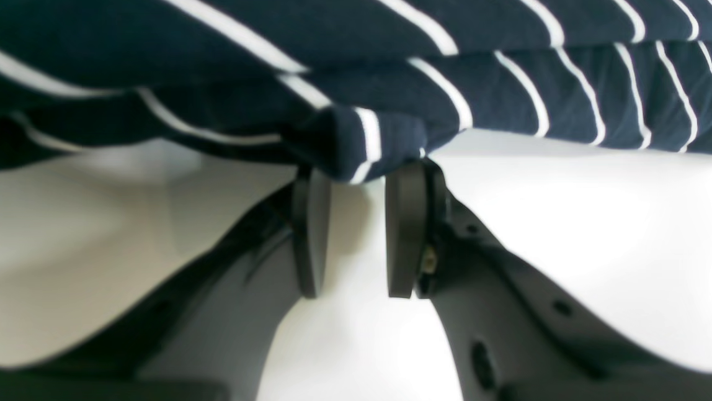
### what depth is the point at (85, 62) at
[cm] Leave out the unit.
7.0

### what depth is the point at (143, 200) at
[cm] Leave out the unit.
10.4

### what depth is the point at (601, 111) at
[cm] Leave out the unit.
13.0

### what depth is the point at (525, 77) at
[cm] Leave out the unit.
10.9

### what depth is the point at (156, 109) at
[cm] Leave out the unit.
8.4

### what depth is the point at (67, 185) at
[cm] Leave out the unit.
10.0

